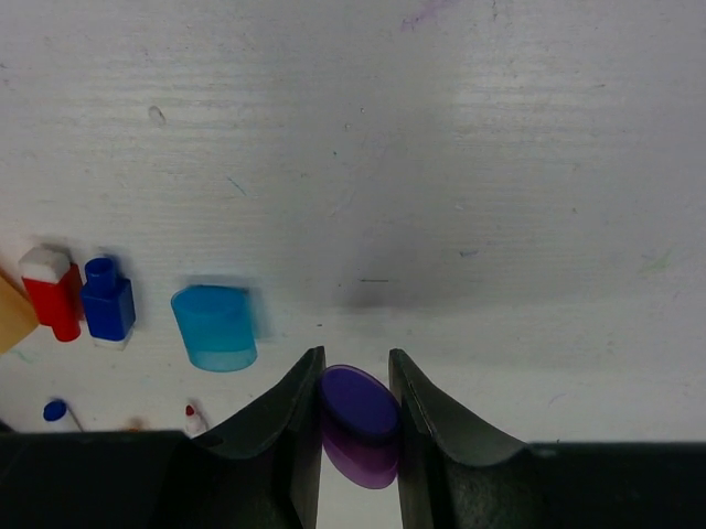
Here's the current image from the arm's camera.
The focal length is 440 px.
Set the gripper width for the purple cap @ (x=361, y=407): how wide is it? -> My estimate is 17 millimeters.
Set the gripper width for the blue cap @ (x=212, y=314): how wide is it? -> My estimate is 26 millimeters.
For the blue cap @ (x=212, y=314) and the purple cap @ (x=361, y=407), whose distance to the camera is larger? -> The blue cap, it's more distant.
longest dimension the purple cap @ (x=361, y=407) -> I'd put the purple cap @ (x=361, y=407) at 27 millimeters.
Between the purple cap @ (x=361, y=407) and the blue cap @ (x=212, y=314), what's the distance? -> About 63 millimeters, straight-line.
